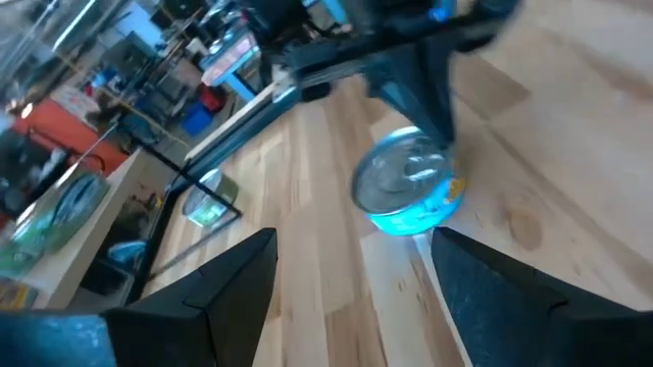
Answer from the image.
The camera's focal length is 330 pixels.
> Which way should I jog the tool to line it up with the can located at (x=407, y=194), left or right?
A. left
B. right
B
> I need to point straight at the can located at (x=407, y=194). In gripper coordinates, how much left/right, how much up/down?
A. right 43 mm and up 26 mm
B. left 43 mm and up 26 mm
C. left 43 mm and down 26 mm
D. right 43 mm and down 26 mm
D
